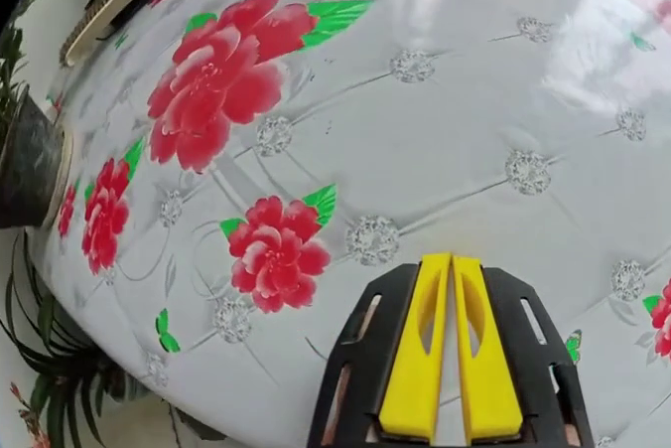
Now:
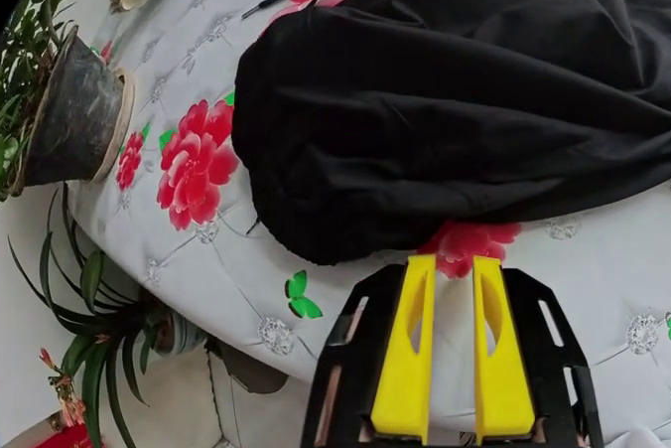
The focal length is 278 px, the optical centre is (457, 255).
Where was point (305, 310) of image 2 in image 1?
[169, 345]
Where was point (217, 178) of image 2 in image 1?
[116, 228]
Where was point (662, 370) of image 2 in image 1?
hidden
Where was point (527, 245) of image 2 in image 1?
[337, 275]
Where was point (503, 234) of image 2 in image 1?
[312, 266]
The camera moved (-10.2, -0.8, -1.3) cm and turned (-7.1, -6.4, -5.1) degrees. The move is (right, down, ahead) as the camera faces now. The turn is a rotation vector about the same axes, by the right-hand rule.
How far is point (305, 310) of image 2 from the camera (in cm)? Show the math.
Same point in image 1: (169, 345)
Lens distortion: too large to triangulate
Depth by eye ≈ 18.1 cm
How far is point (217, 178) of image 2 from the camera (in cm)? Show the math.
Same point in image 1: (116, 228)
Lens distortion: too large to triangulate
Depth by eye ≈ 17.9 cm
